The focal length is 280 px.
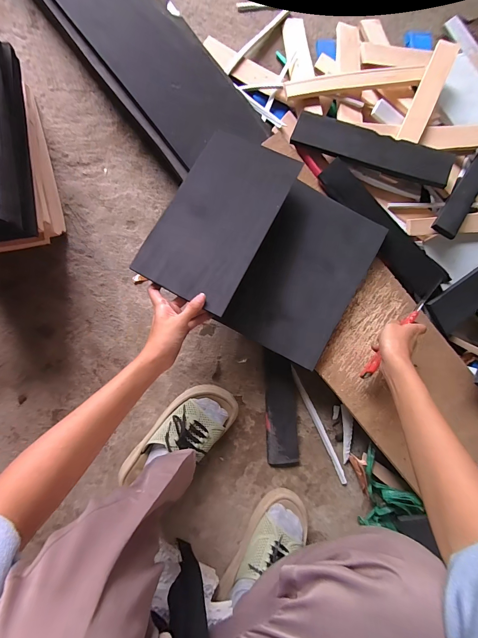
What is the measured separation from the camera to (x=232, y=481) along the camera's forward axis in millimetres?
543

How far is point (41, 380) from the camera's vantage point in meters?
0.513

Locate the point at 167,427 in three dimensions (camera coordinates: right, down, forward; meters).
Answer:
(-0.121, 0.184, 0.481)

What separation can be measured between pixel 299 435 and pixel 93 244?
545 mm

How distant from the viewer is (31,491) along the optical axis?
266 millimetres

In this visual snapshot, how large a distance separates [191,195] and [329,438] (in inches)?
20.04

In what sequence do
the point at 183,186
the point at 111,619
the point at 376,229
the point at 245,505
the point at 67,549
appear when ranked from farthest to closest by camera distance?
the point at 245,505, the point at 376,229, the point at 183,186, the point at 67,549, the point at 111,619

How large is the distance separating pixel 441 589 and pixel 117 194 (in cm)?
68.7

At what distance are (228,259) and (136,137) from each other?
1.183ft

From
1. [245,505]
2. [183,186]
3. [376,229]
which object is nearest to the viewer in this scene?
[183,186]

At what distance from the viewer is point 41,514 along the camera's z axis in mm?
278

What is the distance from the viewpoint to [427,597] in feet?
0.732

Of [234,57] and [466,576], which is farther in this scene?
[234,57]

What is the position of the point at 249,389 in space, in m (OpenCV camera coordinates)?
(0.020, 0.139, 0.558)

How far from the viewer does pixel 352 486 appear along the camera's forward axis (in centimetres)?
56.4

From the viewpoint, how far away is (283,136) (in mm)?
524

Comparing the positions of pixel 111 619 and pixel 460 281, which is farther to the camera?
pixel 460 281

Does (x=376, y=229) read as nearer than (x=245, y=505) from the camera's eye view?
Yes

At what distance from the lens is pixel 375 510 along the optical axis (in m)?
0.552

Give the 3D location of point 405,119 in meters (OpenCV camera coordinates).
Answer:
(0.307, -0.367, 0.522)

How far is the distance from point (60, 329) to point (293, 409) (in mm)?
469

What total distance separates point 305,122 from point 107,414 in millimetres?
592

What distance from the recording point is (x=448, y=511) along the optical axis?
26.7 cm
